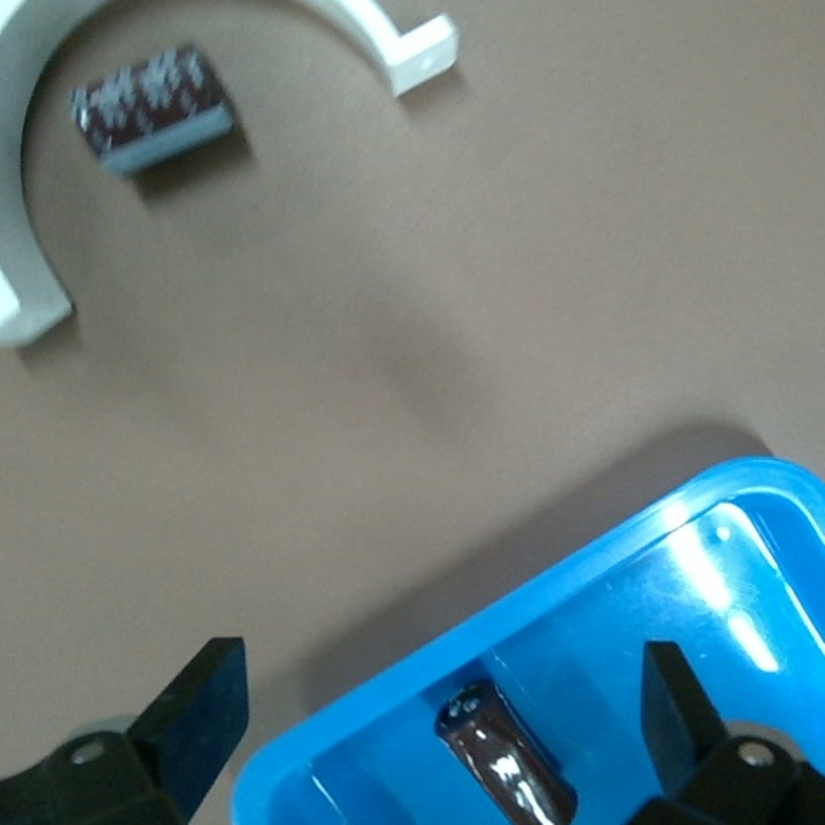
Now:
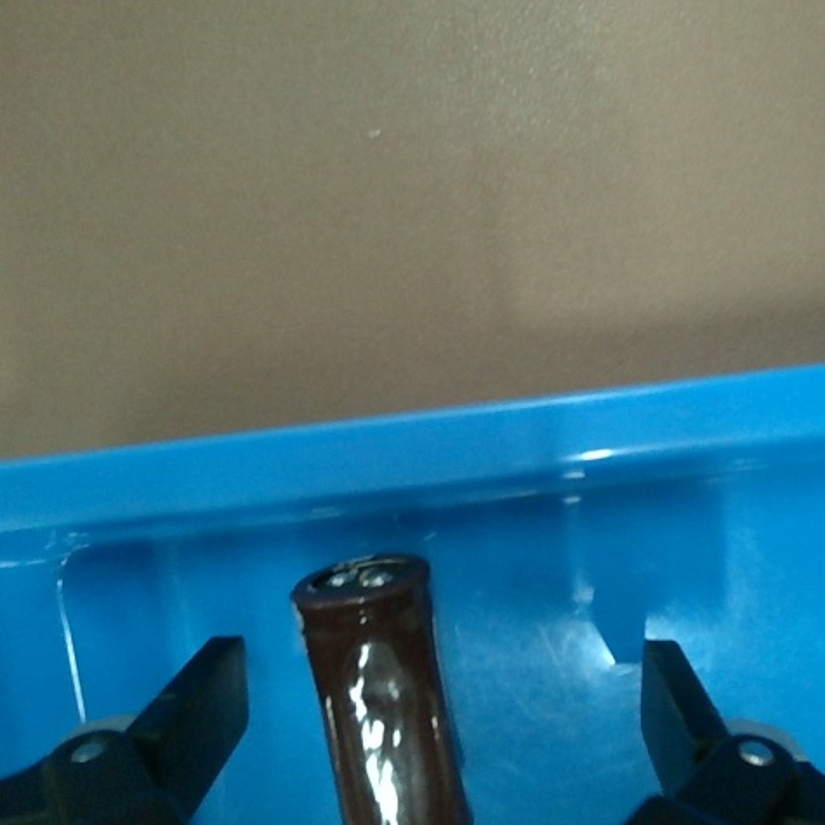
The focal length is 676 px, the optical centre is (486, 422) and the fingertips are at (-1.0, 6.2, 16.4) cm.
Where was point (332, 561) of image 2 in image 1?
[445, 701]
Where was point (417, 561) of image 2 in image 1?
[486, 682]
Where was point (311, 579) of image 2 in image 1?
[440, 718]
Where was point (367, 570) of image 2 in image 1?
[465, 700]
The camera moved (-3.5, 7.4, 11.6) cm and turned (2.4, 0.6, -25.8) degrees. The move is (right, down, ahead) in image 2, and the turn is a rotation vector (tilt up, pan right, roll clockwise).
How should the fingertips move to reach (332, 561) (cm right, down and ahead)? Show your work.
In image 1: (445, 701)
Lens distortion: small
Without the rotation = (445, 701) rotated by (-2.4, -0.6, 25.8) degrees = (311, 686)
Disparity in y = 686 − 561 = 125 px
Pixels from centre = 686 − 422 = 264 px
Depth = (focal length × move down − pixels from centre × move ahead) ÷ disparity = (676 × 7.4 − 264 × 11.6) ÷ 125 = (5002.4 − 3062.4) ÷ 125 = 1940 ÷ 125 = 15.5 cm
Right of the camera = (x − centre x) × depth ÷ focal length = (332 − 486) × 15.5 ÷ 676 = -3.5 cm
Down from the camera = (y − centre y) × depth ÷ focal length = (561 − 422) × 15.5 ÷ 676 = 3.2 cm
Offset = (right, down, depth) − fingertips = (-3.5, 3.2, 15.5) − (-1.0, 6.2, 16.4) = (-2.5, -3.0, -0.9) cm
Between the fingers? no
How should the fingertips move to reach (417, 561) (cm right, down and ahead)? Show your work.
In image 1: (486, 682)
Lens distortion: small
Without the rotation = (486, 682) rotated by (-2.4, -0.6, 25.8) degrees = (358, 686)
Disparity in y = 686 − 561 = 125 px
Pixels from centre = 686 − 422 = 264 px
Depth = (focal length × move down − pixels from centre × move ahead) ÷ disparity = (676 × 7.4 − 264 × 11.6) ÷ 125 = (5002.4 − 3062.4) ÷ 125 = 1940 ÷ 125 = 15.5 cm
Right of the camera = (x − centre x) × depth ÷ focal length = (417 − 486) × 15.5 ÷ 676 = -1.6 cm
Down from the camera = (y − centre y) × depth ÷ focal length = (561 − 422) × 15.5 ÷ 676 = 3.2 cm
Offset = (right, down, depth) − fingertips = (-1.6, 3.2, 15.5) − (-1.0, 6.2, 16.4) = (-0.6, -3.0, -0.9) cm
Between the fingers? no
